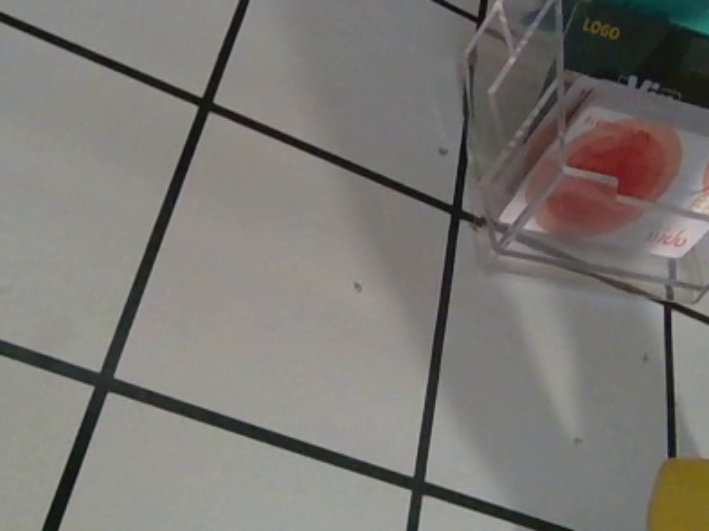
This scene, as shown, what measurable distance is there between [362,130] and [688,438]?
166mm

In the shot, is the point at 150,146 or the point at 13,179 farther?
the point at 150,146

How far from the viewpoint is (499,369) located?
0.251 meters

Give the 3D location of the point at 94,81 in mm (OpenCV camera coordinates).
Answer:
(-84, -60, 222)

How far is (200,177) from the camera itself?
0.227 metres

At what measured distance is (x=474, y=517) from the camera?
227 mm

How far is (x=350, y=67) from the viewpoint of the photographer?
0.890 feet

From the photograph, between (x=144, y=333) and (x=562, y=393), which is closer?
(x=144, y=333)

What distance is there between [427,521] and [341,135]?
132 millimetres

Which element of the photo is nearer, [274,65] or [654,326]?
[274,65]

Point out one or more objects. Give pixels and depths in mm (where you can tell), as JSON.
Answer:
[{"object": "card holder", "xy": [627, 168], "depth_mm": 257}, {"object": "clear box", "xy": [632, 87]}]

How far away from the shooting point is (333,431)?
21.6 centimetres

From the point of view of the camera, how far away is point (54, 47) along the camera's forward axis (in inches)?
8.65

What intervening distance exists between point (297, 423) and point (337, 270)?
0.053 m

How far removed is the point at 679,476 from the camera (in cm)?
9.5

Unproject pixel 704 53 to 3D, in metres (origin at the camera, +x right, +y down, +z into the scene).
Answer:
(0.129, -0.079, 0.272)

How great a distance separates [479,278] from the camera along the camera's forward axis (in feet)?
0.859

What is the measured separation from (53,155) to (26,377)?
0.068 m
